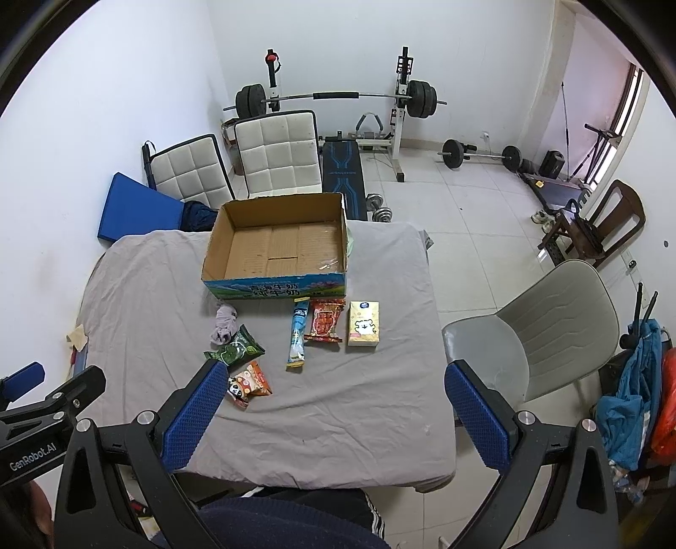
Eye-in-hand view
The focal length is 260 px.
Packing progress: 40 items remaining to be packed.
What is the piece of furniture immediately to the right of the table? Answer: A grey chair
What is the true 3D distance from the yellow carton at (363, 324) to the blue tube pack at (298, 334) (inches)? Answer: approx. 6 inches
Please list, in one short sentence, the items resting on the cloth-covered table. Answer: The table holds an open cardboard box, several colourful packets, a small yellow box and a small greyish bundle.
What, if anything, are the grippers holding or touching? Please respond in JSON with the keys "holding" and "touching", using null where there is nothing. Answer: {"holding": null, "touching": null}
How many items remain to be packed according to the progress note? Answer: There are 40 items remaining to be packed.
